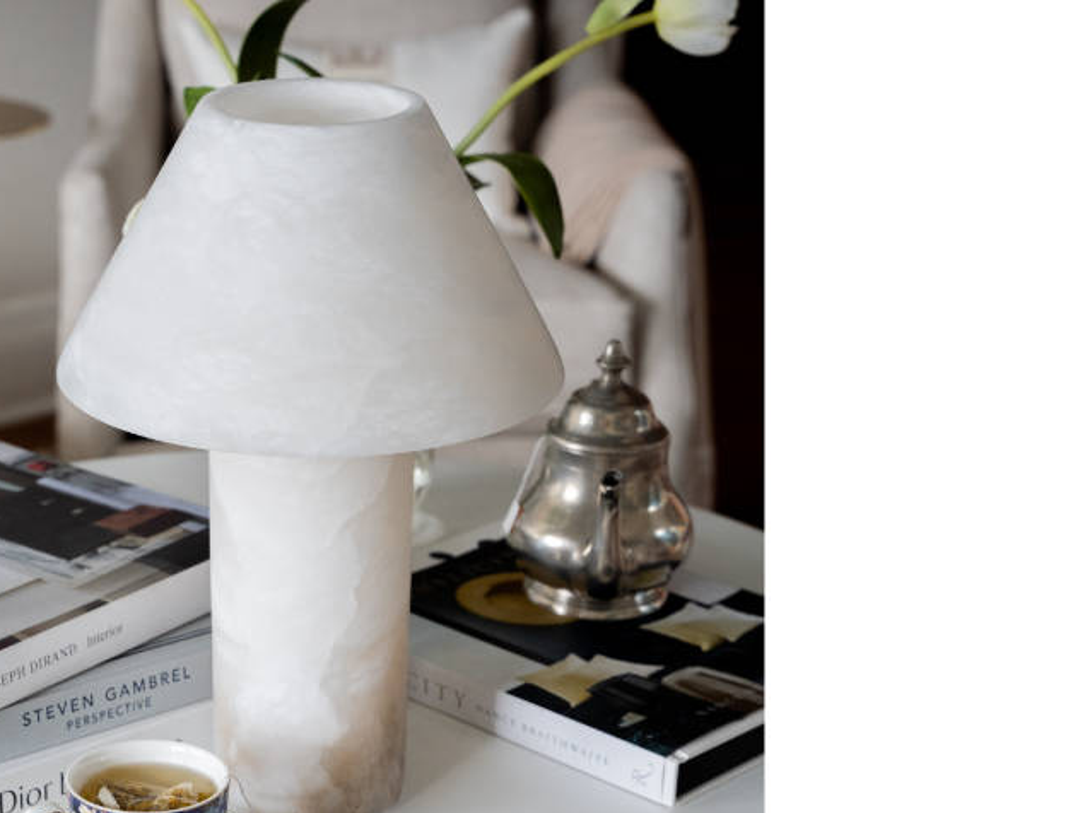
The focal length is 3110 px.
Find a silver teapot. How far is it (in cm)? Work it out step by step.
Position in the image: (600, 504)
Edges: (590, 615), (615, 339)
Span in pixels = sqrt((615 - 590)^2 + (615 - 339)^2) = 277 px
Physical span: about 18.1 cm
Distance from the camera = focal length * physical span / span in pixels = 3110 * 18.1 / 277 = 203.2 cm
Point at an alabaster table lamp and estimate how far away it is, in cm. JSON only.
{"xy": [310, 400], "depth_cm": 160.5}
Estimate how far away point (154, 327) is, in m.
1.64
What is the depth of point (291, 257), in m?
1.60
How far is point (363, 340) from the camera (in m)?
1.61
